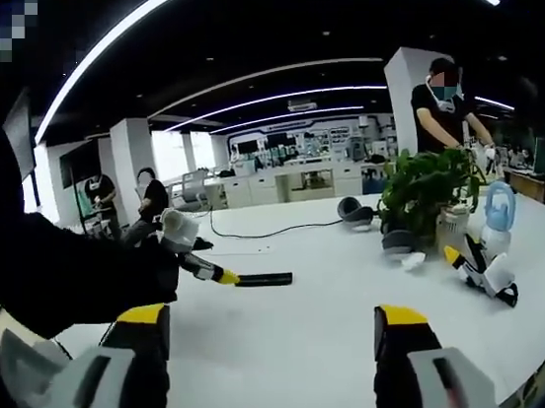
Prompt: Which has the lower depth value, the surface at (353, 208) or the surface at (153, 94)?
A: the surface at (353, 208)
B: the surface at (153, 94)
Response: A

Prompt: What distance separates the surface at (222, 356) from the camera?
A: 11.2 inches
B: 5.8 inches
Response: A

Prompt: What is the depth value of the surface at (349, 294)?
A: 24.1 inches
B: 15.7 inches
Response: B

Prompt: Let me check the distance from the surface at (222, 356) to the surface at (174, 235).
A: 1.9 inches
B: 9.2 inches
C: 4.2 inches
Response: B

